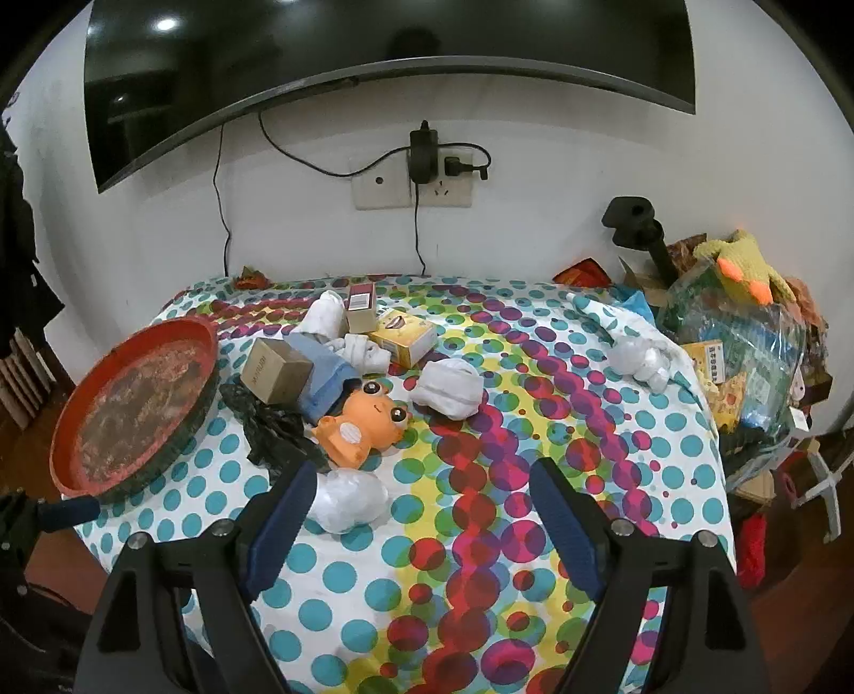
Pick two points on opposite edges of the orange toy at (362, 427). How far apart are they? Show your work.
Real size ≈ 4.7 cm
Edge pixels: (344, 405), (381, 450)
Apparent size = √((381 − 344)² + (450 − 405)²) = 58 px
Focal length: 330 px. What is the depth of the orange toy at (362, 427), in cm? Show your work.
Depth = focal length × real size ÷ apparent size = 330 × 4.7 ÷ 58 = 26.7 cm
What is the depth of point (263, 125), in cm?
35.5
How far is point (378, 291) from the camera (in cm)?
48.0
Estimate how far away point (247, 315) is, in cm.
46.3
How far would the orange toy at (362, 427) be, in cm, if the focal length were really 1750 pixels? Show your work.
Depth = focal length × real size ÷ apparent size = 1750 × 4.7 ÷ 58 = 141.8 cm
